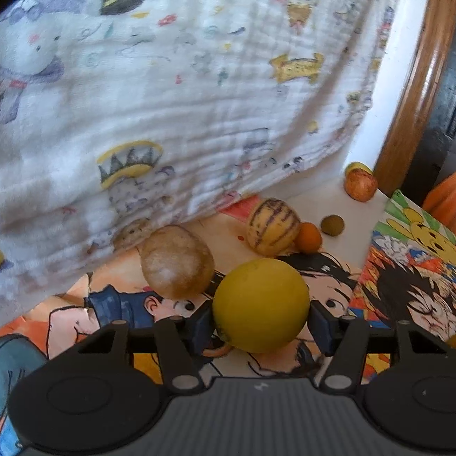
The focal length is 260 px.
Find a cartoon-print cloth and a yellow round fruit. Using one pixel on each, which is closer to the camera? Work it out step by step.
Cartoon-print cloth: pixel (126, 119), depth ≈ 8.6 cm
Yellow round fruit: pixel (262, 301), depth ≈ 11.7 cm
Depths: 8.6 < 11.7
Closer: cartoon-print cloth
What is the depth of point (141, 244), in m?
0.149
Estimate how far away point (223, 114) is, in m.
0.133
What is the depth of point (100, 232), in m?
0.106
